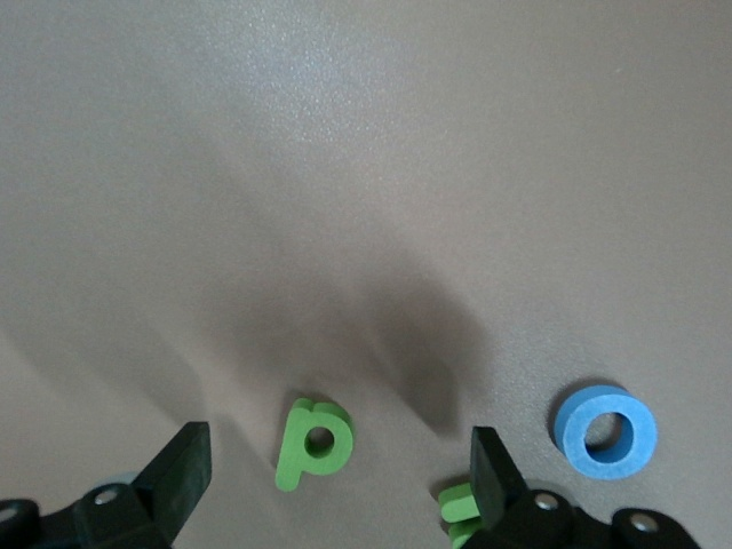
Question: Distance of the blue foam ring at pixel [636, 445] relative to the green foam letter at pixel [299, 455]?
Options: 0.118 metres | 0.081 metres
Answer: 0.118 metres

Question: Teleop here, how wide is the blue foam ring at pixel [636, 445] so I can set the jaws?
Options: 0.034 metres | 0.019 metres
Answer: 0.034 metres

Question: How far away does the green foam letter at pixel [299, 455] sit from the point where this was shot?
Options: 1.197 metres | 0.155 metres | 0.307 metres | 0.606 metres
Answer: 0.155 metres

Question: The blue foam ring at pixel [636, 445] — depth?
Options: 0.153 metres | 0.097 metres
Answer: 0.153 metres

